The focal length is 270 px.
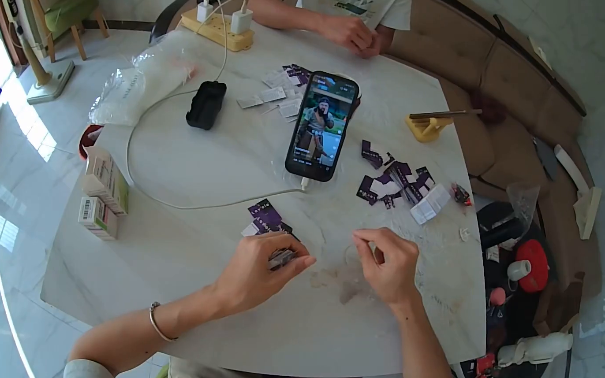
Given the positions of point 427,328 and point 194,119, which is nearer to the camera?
point 427,328

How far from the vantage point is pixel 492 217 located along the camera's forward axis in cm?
184.9

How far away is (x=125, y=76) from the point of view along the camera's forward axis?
42.6 centimetres

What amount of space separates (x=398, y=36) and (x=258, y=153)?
48.81 inches

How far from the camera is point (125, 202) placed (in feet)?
1.141

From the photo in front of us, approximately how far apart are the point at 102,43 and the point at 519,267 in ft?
10.445

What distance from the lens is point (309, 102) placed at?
1.319 ft

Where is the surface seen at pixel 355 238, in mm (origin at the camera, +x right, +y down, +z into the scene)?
(70, 66, 349)

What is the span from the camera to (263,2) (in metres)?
0.614

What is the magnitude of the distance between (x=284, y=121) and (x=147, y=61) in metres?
0.316

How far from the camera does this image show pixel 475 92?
1.488 metres

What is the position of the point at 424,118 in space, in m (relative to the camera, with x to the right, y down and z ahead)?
(0.292, -0.167, 0.587)

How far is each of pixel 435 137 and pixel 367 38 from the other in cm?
29.5

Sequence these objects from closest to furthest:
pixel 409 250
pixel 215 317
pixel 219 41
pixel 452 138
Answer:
pixel 215 317
pixel 409 250
pixel 219 41
pixel 452 138

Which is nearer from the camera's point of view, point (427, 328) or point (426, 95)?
point (427, 328)

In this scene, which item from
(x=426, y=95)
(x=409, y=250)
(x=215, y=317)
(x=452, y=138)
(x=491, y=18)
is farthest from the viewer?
(x=491, y=18)

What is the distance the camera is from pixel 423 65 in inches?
53.12

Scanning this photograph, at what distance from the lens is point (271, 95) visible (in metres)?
0.521

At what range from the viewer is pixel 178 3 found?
99.6 cm

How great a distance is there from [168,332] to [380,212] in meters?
0.382

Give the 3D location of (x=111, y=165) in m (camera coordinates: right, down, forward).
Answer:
(-0.256, -0.029, 0.296)

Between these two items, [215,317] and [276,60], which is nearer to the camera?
[215,317]

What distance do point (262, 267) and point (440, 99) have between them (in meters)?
0.714
